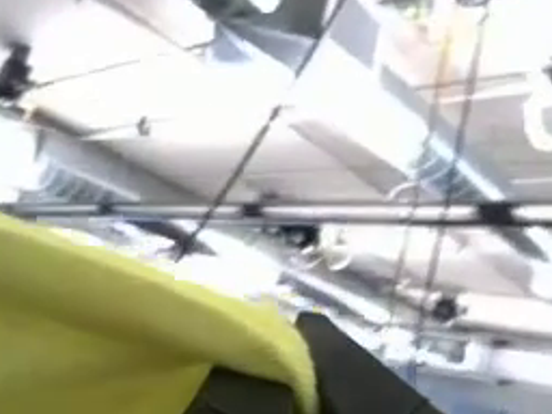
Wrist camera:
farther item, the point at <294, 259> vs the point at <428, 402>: point at <294, 259>
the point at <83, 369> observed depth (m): 0.10
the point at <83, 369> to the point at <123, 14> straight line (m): 3.06
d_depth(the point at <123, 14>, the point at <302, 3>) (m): 0.59
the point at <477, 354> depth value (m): 4.20
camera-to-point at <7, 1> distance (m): 3.00
